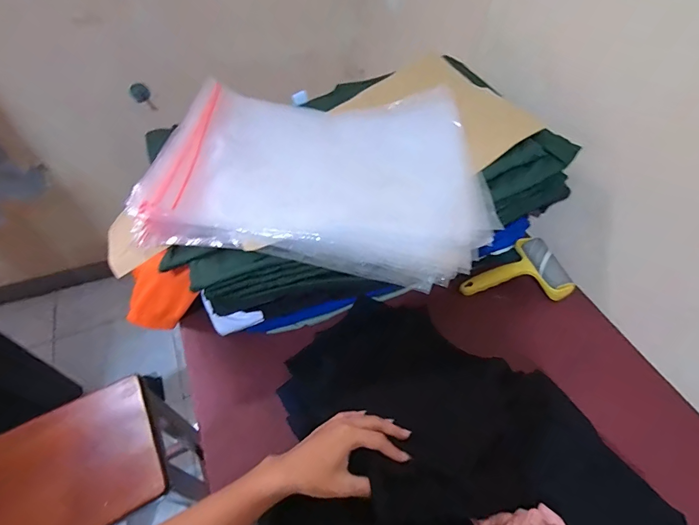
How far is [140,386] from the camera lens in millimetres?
738

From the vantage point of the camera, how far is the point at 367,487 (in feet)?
1.20

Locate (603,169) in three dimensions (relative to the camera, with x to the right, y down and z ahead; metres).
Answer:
(0.391, -0.143, 0.575)

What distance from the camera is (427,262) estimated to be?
0.46m

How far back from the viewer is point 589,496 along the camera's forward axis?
392mm

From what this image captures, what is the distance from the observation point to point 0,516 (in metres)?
0.59

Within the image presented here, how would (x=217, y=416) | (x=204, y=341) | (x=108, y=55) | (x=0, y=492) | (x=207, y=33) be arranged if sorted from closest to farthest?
(x=217, y=416), (x=204, y=341), (x=0, y=492), (x=108, y=55), (x=207, y=33)

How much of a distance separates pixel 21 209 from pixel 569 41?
154.1cm

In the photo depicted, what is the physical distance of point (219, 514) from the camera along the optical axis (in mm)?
326

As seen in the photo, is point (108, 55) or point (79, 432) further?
point (108, 55)

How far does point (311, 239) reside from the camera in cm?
41.7

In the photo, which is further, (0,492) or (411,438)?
(0,492)

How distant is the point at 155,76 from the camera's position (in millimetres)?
1235

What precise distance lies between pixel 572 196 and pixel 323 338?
468 millimetres

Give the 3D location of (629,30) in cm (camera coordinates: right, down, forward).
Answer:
(38.0, -31.5, 50.6)

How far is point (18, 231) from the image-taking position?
125.7 cm

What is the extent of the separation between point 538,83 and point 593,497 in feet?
1.93

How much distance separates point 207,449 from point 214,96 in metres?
0.50

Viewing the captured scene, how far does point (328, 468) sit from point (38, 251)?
1500 millimetres

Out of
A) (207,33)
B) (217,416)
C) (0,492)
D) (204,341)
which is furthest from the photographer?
(207,33)

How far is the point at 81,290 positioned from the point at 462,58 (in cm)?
158.7

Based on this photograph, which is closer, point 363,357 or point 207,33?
point 363,357

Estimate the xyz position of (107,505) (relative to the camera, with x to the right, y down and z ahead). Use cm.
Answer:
(-39.7, 39.9, 61.3)
